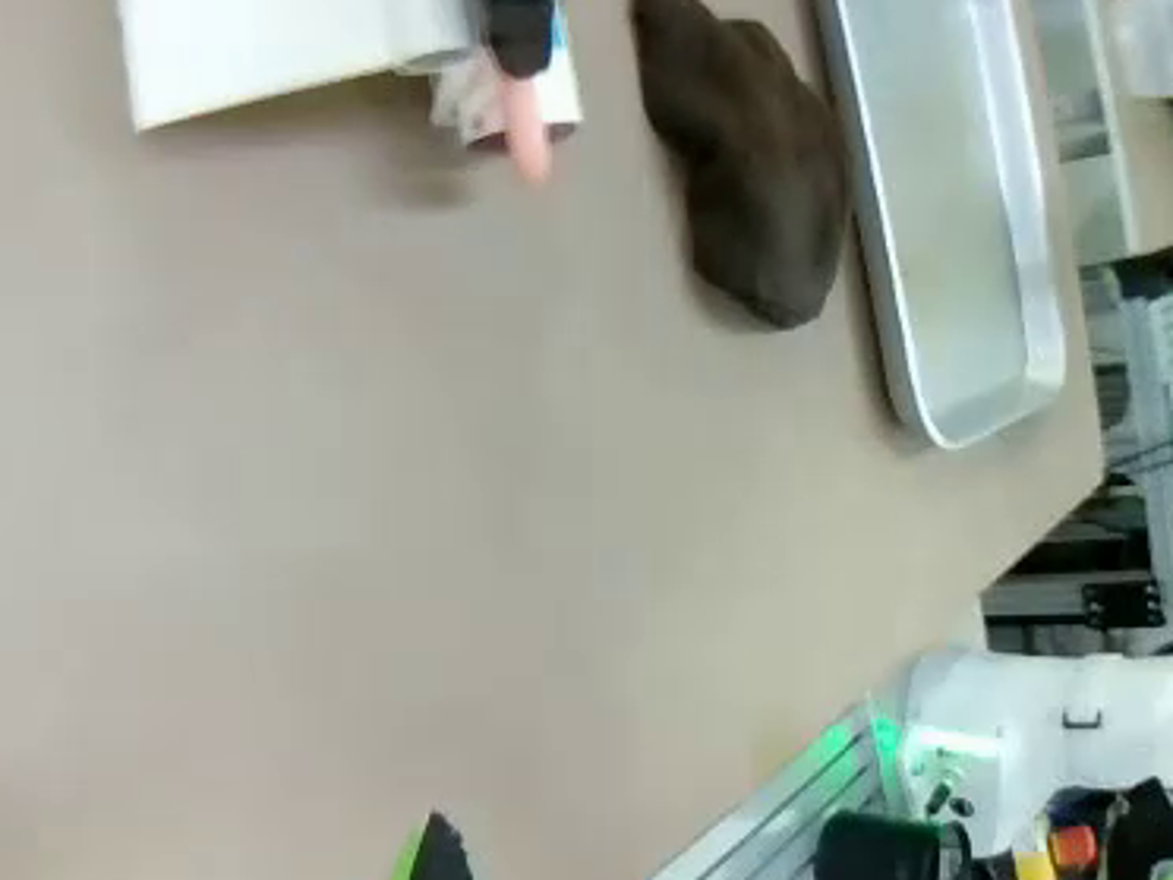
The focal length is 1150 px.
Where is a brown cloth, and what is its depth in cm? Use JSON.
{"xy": [733, 108], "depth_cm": 51.7}
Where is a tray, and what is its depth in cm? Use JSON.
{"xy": [916, 7], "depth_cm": 78.0}
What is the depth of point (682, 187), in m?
0.541
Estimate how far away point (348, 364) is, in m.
0.383
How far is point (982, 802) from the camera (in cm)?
95.8
